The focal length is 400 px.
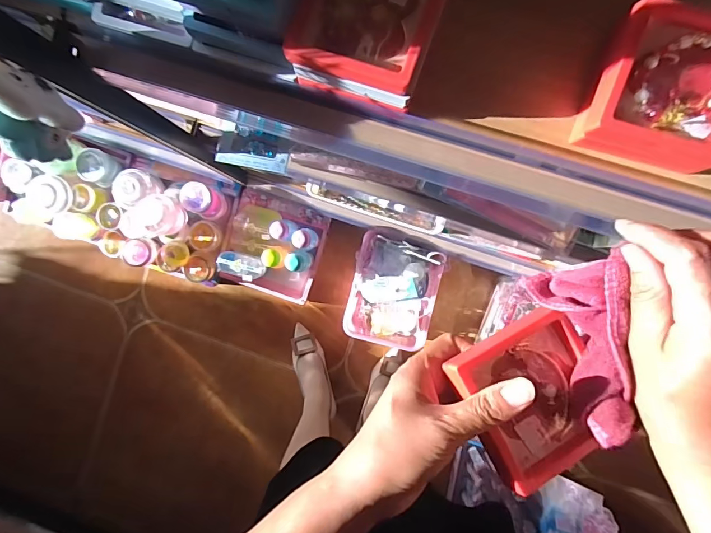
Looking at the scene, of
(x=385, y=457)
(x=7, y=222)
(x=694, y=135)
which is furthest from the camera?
(x=7, y=222)

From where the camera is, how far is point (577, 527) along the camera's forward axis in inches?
36.58

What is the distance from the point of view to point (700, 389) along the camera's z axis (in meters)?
0.23

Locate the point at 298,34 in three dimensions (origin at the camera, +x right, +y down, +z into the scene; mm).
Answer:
(-41, -160, 276)

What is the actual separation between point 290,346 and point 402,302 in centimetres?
32.5

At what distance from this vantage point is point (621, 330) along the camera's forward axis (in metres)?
0.27

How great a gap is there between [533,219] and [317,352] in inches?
25.00

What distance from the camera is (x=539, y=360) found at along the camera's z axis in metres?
0.29

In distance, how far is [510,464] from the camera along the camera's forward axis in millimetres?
263

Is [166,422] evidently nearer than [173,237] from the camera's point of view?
No

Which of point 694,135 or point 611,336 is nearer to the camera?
point 611,336

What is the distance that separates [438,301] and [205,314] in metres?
0.64

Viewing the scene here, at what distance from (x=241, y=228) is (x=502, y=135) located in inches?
31.21

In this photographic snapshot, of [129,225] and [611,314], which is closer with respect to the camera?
[611,314]

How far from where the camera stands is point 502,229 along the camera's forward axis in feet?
2.05

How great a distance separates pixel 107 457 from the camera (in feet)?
3.56

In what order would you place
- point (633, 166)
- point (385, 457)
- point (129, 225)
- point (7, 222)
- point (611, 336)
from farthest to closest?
point (7, 222), point (129, 225), point (633, 166), point (611, 336), point (385, 457)

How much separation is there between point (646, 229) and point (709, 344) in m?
0.07

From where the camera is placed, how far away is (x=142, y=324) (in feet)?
3.48

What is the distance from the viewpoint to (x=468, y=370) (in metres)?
0.27

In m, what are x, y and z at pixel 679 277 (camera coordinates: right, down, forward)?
(0.168, 0.006, 0.234)

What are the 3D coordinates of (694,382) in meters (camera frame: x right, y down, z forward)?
(0.173, 0.060, 0.232)

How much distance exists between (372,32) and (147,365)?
107.8 centimetres
